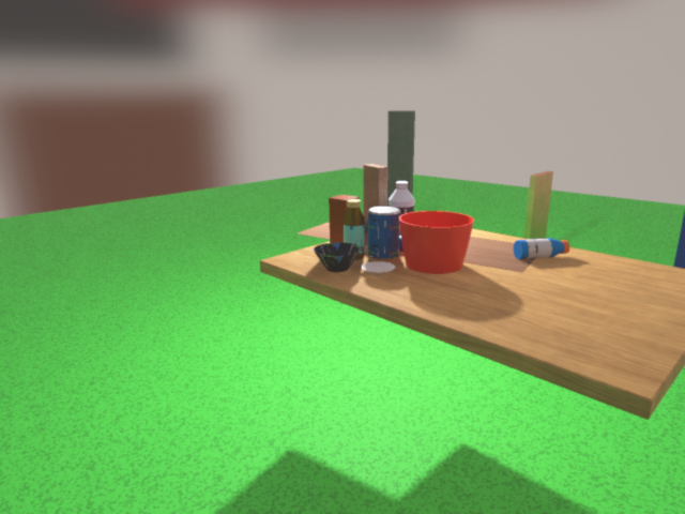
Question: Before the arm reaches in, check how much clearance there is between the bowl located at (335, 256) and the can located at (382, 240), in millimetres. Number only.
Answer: 53

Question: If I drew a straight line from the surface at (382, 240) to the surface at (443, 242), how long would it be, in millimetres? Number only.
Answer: 162

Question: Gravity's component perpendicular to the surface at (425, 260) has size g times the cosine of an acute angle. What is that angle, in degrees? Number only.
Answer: 79

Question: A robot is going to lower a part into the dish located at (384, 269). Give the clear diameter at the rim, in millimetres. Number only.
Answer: 69

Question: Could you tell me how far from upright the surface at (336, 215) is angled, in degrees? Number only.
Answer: 0

